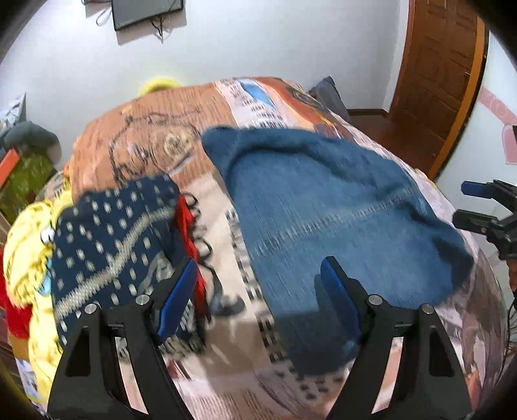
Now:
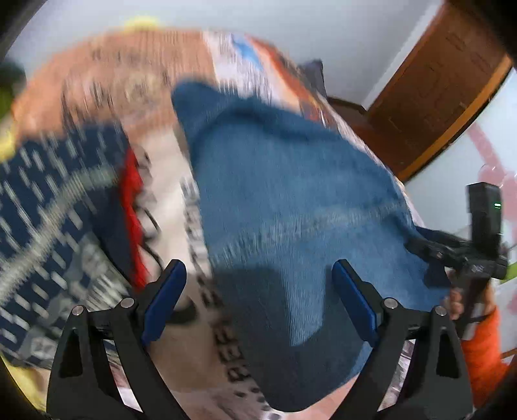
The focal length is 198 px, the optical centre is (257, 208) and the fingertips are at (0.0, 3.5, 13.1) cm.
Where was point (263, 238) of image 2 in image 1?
[282, 238]
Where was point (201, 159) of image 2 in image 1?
[233, 190]
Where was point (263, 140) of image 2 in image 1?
[276, 162]
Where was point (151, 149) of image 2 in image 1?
[196, 191]
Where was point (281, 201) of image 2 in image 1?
[294, 209]
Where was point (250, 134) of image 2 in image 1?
[265, 160]
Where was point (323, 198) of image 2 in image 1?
[331, 199]
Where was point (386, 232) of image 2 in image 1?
[399, 218]
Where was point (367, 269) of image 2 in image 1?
[376, 253]
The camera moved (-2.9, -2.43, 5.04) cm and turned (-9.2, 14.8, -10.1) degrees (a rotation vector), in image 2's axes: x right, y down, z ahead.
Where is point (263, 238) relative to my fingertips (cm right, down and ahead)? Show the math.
Same point in image 1: (282, 238)
Lens distortion: small
With the camera's turn undone = (282, 238) rotated by (9.2, -14.8, 10.1) degrees = (228, 205)
Parallax in x = 228 - 263 = -35 px
Pixels from centre = 228 - 257 = -29 px
Depth = (focal length * move right - pixels from centre * move ahead) / parallax = (198 * (-2.9) - (-29) * 5.04) / (-35) = (-574.2 - (-146.16)) / (-35) = -428.04 / (-35) = 12.2 cm
Right of the camera = (x - centre x) * depth / focal length = (263 - 257) * 12.2 / 198 = 0.4 cm
Down from the camera = (y - centre y) * depth / focal length = (238 - 208) * 12.2 / 198 = 1.8 cm
From the fingertips = (right, down, depth) - fingertips = (0.4, 1.8, 12.2) - (0.0, 3.5, 13.1) = (0.4, -1.7, -0.9) cm
Is that point where the fingertips would close? no
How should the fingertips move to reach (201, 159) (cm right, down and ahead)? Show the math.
Same point in image 1: (233, 190)
Lens distortion: too large to triangulate
Depth by eye: about 16.4 cm
Right of the camera: about -4.9 cm
Down from the camera: about -4.3 cm
From the fingertips = (right, down, depth) - fingertips = (-4.9, -4.3, 16.4) - (0.0, 3.5, 13.1) = (-4.9, -7.8, 3.3) cm
Is that point where the fingertips would close? no
